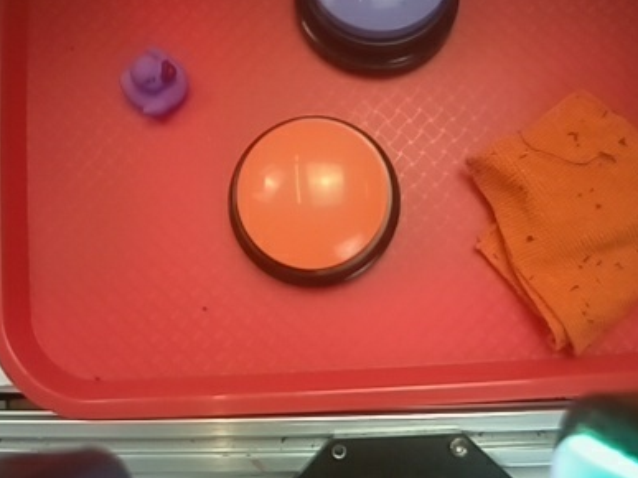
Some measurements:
### Would the gripper, opening to 10 centimetres, be too small for the orange-domed button seen at (314, 193)?
no

### Measured from the camera's view, what's the offset of the orange-domed button seen at (314, 193) from the tiny purple rubber duck seen at (155, 84) in left/right, up/down and forward/back? Round it.
right: 8 centimetres, down: 6 centimetres and back: 1 centimetre

### The orange-domed button seen at (314, 193): which way does the red tray seen at (103, 313) have to move to get there, right or left?
right

### Ignoring left and right, is the folded orange cloth seen at (597, 215) up or down from the red tray seen at (103, 313) in the picture?
up

### When the orange-domed button seen at (314, 193) is moved to the folded orange cloth seen at (597, 215), does it go right or left in the photo?
right

